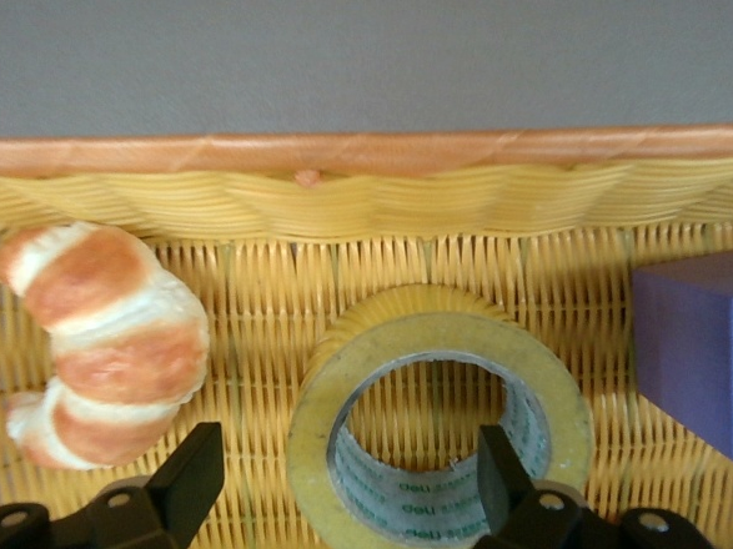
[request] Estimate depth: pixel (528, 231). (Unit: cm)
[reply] 20.8
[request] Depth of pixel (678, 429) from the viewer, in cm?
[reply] 22.7
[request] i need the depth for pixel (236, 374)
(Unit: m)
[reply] 0.223
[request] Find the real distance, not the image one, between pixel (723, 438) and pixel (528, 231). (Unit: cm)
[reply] 10.4
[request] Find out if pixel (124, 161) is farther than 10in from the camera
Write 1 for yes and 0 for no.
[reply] 0
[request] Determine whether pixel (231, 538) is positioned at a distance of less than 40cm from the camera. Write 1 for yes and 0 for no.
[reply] 1
